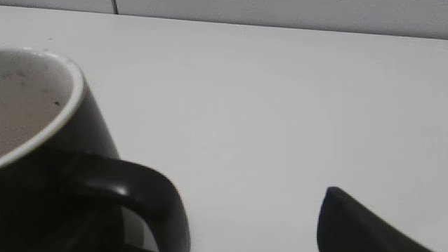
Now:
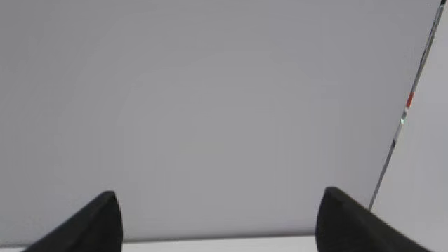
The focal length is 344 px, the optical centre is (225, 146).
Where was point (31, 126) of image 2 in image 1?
out of view
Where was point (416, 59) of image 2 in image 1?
out of view
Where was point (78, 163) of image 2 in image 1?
out of view
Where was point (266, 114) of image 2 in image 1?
out of view
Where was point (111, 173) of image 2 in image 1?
out of view
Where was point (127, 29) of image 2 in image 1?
out of view
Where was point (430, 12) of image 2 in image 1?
out of view
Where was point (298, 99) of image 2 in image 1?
out of view
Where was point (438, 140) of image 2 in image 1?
out of view
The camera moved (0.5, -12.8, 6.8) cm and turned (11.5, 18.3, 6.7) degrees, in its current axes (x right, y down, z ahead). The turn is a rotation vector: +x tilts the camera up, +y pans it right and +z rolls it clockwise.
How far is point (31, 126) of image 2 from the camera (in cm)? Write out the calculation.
Same point in image 1: out of view, so can't triangulate
Estimated depth ≈ 24.1 cm
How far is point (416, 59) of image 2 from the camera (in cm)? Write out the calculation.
Same point in image 1: out of view, so can't triangulate
Estimated depth ≈ 25.8 cm
